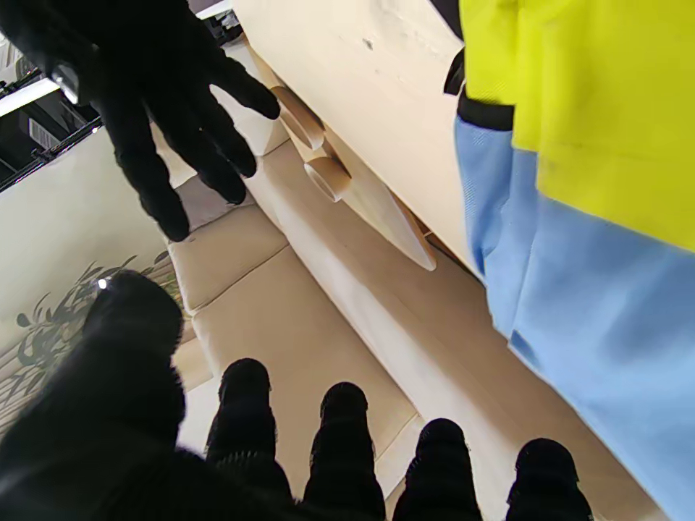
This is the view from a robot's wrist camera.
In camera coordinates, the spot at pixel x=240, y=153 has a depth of 0.26 m.
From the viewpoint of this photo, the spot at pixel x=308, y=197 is 0.77 m away.
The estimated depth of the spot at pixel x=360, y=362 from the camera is 0.58 m.
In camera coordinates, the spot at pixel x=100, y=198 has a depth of 0.85 m.
